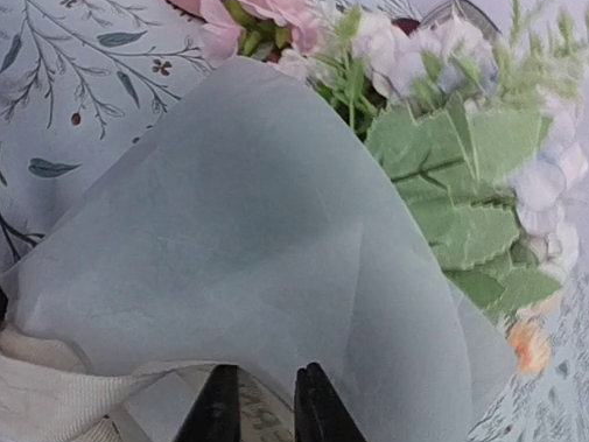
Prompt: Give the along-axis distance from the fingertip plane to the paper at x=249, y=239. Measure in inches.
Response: The paper at x=249, y=239: 1.3 in.

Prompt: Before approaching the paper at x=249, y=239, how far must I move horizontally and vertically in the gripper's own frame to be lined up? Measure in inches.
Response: You'd move 0.2 in to the left and 0.9 in up.

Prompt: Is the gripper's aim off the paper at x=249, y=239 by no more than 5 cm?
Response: yes

